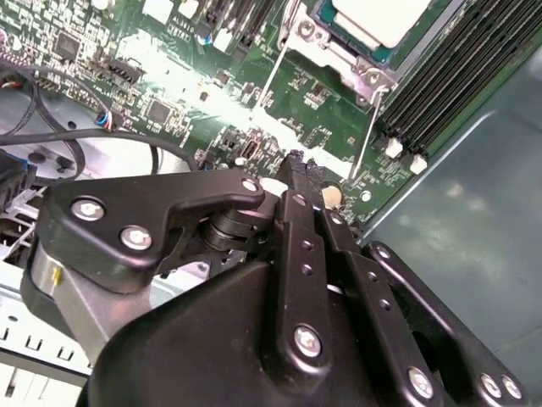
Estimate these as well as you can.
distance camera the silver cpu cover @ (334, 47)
180 mm
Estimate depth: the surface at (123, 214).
74 mm
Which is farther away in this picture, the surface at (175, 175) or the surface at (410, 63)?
The surface at (410, 63)
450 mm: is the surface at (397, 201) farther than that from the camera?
No
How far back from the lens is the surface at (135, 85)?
198 mm
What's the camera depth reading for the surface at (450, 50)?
183 mm
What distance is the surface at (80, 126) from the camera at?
225 mm
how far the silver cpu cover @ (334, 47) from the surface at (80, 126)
172 mm
